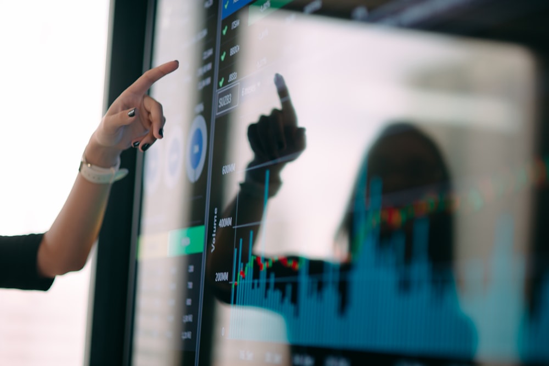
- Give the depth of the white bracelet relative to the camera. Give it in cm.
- Roughly 139.7 cm
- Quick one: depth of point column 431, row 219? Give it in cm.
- Roughly 83.5 cm
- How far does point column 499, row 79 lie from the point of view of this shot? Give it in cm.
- Roughly 79.6 cm
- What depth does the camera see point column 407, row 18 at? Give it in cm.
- Roughly 89.8 cm
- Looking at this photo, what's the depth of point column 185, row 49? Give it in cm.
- Roughly 142.3 cm
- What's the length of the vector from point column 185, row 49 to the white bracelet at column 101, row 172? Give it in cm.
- Roughly 23.0 cm
